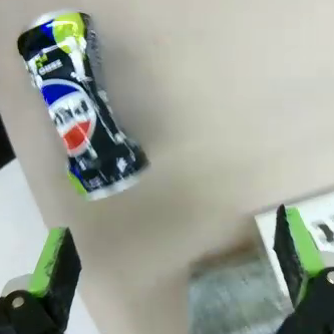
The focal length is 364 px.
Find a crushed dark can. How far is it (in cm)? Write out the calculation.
Pixel: (77, 109)
Endpoints: (47, 16), (118, 192)
Size in the image = √((118 - 47)² + (192 - 16)²) = 190 px
Physical size ≈ 11.3 cm
Distance = focal length · physical size / size in the image = 364 · 11.3 / 190 = 21.6 cm
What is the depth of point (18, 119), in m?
0.27
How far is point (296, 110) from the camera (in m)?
0.25
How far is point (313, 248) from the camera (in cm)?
10.9
